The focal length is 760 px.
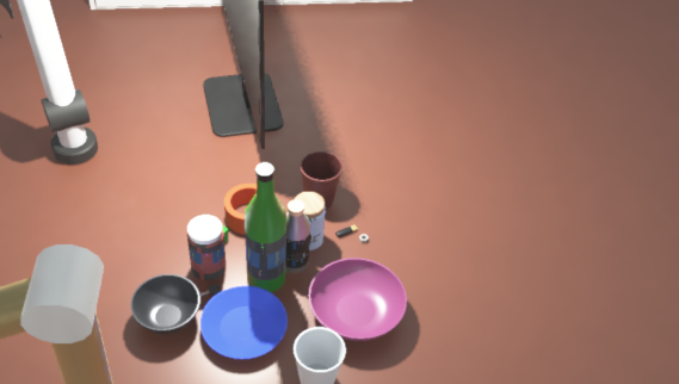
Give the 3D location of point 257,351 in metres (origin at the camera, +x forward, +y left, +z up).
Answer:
(1.352, 0.149, -0.287)

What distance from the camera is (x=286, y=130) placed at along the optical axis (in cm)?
178.7

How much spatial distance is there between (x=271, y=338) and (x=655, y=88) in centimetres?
124.1

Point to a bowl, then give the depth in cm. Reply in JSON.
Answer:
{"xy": [165, 303], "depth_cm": 142.2}

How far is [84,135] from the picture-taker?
165.6cm

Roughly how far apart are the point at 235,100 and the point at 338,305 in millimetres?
640

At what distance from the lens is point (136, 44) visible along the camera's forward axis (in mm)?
1983

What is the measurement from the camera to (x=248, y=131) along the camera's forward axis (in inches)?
69.41

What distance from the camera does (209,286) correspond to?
1457mm

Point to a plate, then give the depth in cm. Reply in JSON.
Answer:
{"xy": [244, 322], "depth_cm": 140.5}

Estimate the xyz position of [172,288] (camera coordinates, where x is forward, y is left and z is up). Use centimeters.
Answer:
(142.6, 31.9, -18.3)

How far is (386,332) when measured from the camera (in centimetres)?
136.0

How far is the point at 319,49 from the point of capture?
2.017 metres

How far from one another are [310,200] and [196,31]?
794 mm

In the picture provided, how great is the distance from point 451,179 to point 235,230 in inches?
19.78

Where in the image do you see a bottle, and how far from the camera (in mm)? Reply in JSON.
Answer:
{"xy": [265, 234], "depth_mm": 1333}

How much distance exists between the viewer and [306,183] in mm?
1559

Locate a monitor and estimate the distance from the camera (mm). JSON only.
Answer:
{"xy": [247, 44], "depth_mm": 1545}
